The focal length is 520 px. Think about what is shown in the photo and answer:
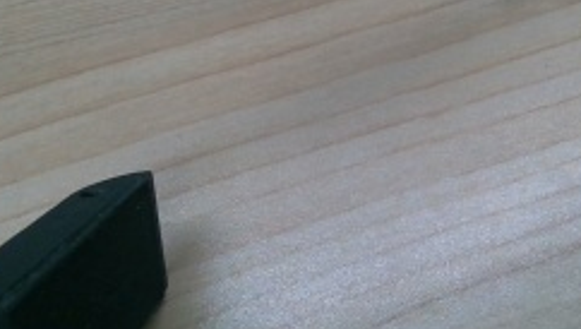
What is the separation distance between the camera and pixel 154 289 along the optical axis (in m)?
0.073

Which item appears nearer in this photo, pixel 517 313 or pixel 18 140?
pixel 517 313

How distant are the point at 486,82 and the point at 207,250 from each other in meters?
0.056

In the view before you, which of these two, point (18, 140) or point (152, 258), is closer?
point (152, 258)

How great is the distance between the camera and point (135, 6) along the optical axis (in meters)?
0.107

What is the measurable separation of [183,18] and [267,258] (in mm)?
51

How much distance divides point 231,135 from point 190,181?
0.034ft

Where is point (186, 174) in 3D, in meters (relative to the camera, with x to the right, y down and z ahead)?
(-0.017, 0.002, 0.089)

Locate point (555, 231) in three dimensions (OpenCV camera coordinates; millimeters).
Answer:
(42, 11, 78)

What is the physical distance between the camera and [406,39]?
9.6 centimetres

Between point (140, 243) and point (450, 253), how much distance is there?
4.5cm

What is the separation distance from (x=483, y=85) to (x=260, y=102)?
40mm

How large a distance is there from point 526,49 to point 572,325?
0.050 m

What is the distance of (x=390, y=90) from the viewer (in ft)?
0.302

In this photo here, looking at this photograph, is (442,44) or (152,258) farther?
(442,44)

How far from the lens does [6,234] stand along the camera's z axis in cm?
8.8

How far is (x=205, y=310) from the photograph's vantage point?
79 millimetres

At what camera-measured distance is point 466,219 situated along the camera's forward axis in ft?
0.263

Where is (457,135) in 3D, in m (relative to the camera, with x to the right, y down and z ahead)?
(0.029, -0.005, 0.087)

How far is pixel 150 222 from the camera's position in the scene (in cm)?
7.0

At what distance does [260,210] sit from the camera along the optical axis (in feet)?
0.279
